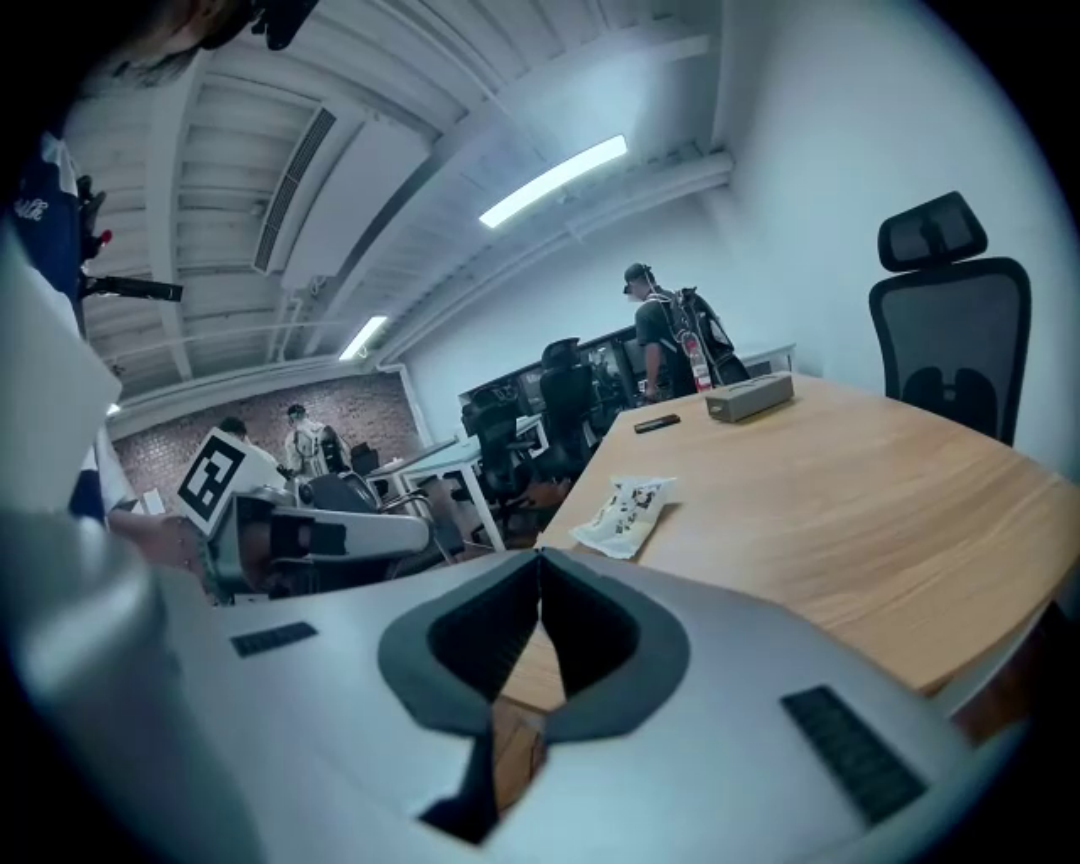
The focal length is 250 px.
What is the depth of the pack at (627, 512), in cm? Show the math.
Real size: about 7.6 cm
Edges: (609, 499), (652, 530)
Size in the image = sqrt((652 - 609)^2 + (530 - 499)^2) = 53 px
Distance from the camera = focal length * real size / size in the image = 250 * 7.6 / 53 = 35.8 cm
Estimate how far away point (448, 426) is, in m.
4.558
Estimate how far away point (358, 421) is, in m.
3.904
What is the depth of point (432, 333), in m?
4.137
